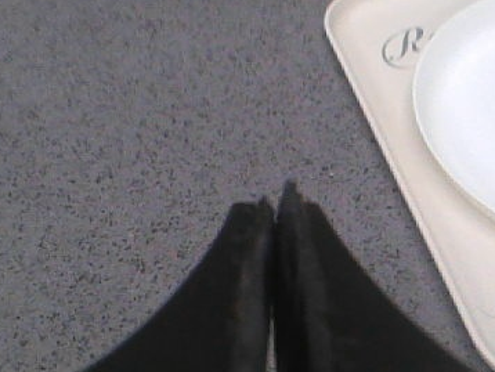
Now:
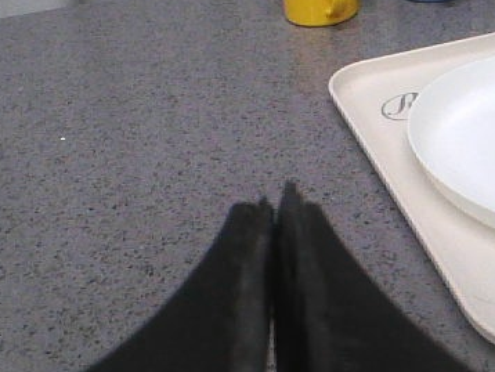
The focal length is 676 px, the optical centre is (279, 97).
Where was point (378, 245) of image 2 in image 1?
[379, 238]
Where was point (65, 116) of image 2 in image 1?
[33, 49]
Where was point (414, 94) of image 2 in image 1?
[418, 31]
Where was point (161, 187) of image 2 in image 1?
[146, 153]
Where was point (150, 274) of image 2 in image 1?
[141, 271]
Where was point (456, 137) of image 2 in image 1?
[464, 94]
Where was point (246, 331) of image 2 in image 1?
on the gripper
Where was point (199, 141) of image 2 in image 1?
[184, 89]
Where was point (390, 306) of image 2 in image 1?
on the gripper
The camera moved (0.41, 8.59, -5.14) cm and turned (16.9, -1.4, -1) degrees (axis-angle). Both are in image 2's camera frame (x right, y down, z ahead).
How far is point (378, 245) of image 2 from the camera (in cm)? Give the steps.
Same point in image 1: (379, 238)
Lens distortion: small
Without the rotation = (379, 238) rotated by (-16.9, 1.4, 1) degrees = (404, 470)
Parallax in y = 470 − 245 = 225 px
Pixels from centre = 470 − 97 = 373 px
Depth = (focal length × move down − pixels from centre × move ahead) ÷ parallax = (676 × 8.59 − 373 × (-5.14)) ÷ 225 = (5806.84 − (-1917.22)) ÷ 225 = 7724.06 ÷ 225 = 34.3 cm
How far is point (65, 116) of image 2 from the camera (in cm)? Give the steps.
Same point in image 1: (33, 49)
Lens distortion: small
Without the rotation = (33, 49) rotated by (-16.9, 1.4, 1) degrees = (46, 246)
Parallax in y = 246 − 116 = 130 px
Pixels from centre = 246 − 97 = 149 px
Depth = (focal length × move down − pixels from centre × move ahead) ÷ parallax = (676 × 8.59 − 149 × (-5.14)) ÷ 130 = (5806.84 − (-765.86)) ÷ 130 = 6572.7 ÷ 130 = 50.6 cm
